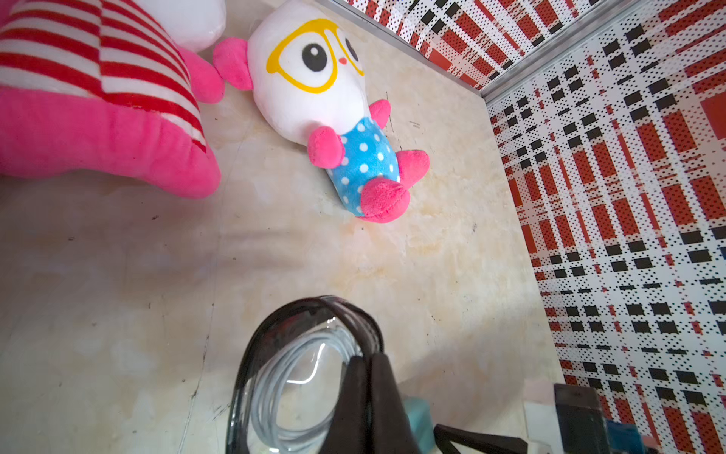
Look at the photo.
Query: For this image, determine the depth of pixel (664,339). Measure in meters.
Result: Pixel (664,339) sits about 0.468m away.
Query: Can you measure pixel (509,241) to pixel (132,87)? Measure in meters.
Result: 0.580m
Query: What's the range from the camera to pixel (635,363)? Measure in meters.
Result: Pixel (635,363) sits about 0.495m away.
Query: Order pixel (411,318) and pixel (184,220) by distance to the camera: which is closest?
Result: Pixel (184,220).
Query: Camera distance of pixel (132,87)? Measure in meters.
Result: Close to 0.127m.
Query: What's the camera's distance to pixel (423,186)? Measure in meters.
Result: Approximately 0.390m.
